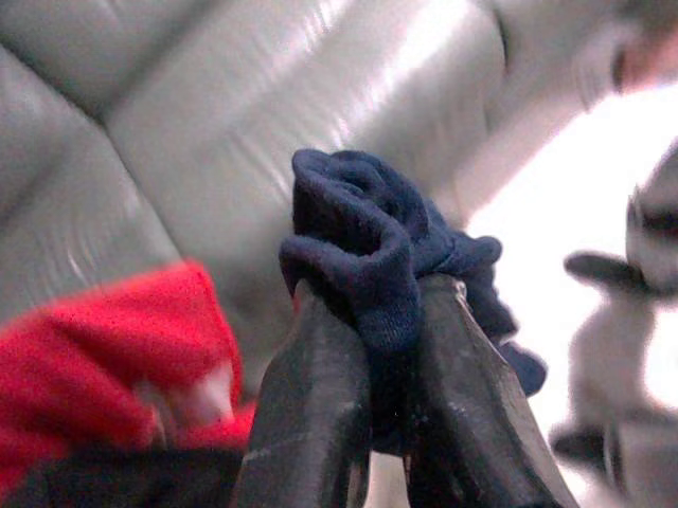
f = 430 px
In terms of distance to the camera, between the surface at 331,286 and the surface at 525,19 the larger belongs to the surface at 525,19.
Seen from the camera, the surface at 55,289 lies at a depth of 25 inches.
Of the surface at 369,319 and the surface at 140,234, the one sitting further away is the surface at 140,234.
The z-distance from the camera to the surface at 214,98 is 25 inches.
